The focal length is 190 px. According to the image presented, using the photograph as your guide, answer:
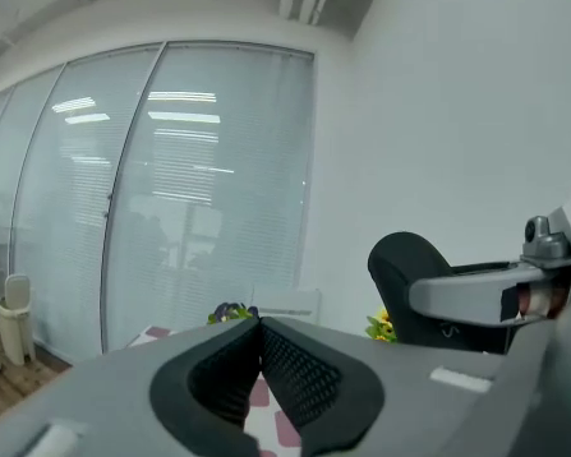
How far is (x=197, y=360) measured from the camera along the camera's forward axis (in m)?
0.059

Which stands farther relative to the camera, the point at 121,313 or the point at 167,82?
the point at 167,82

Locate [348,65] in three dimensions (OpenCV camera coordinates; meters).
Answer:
(0.471, -1.132, 1.103)

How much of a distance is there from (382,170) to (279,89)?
0.776 metres

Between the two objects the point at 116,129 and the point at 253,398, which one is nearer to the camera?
the point at 253,398

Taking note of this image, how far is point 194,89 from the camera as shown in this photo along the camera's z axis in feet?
3.070

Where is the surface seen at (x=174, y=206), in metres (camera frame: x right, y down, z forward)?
(-0.567, -0.116, 0.886)

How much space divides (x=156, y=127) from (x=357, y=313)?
4.741ft

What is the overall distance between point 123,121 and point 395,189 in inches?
59.01

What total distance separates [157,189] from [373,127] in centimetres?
117.4

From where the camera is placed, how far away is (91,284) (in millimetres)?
758

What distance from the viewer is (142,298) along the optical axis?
0.828m

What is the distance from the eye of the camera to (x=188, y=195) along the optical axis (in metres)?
0.902

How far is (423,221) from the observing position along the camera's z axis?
1.891 feet

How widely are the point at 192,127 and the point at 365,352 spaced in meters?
1.188

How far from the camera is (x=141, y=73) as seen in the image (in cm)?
86.5

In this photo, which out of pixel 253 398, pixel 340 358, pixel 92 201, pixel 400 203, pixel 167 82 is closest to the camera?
pixel 340 358

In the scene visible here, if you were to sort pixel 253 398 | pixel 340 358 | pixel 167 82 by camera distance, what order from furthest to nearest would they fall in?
pixel 167 82
pixel 253 398
pixel 340 358

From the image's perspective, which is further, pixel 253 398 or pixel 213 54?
pixel 213 54

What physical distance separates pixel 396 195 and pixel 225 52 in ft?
4.476

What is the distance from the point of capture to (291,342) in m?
0.079

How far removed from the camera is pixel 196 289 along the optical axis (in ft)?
2.901

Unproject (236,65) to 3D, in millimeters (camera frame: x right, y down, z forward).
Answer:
(-282, -1055, 994)
